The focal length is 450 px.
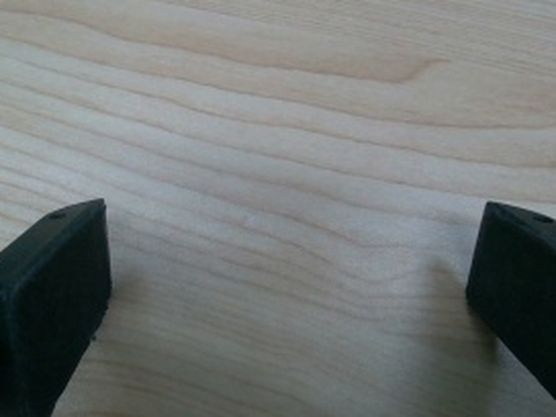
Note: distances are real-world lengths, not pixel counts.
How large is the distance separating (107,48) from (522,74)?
125 mm

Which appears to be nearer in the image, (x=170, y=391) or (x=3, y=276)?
(x=3, y=276)

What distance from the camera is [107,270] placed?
0.293 ft

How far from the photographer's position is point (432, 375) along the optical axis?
0.315 ft

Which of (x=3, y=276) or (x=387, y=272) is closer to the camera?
(x=3, y=276)

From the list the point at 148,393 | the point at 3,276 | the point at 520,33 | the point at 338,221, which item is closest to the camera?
the point at 3,276

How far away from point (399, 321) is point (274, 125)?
60mm

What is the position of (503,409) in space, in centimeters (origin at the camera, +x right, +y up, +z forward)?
(4.6, -4.1, 9.4)

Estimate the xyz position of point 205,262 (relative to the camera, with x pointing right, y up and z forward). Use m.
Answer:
(-0.017, -0.013, 0.104)

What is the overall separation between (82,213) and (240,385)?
4.7 cm

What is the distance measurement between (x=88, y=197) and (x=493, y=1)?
0.467ft

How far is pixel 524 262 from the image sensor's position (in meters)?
0.078

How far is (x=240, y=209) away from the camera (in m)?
0.111

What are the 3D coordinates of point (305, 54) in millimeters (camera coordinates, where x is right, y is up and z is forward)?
(8, 47, 136)

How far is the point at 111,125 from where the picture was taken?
0.120 m

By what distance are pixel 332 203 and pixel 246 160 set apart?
25mm

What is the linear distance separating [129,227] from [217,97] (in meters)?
0.046

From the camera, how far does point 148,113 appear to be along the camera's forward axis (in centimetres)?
12.3

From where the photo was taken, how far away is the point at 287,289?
0.102 m

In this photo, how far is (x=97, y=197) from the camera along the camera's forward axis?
11.0 cm

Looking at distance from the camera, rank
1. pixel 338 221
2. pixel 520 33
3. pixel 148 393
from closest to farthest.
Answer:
pixel 148 393
pixel 338 221
pixel 520 33

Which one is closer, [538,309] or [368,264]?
[538,309]

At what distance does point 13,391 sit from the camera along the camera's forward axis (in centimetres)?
5.8
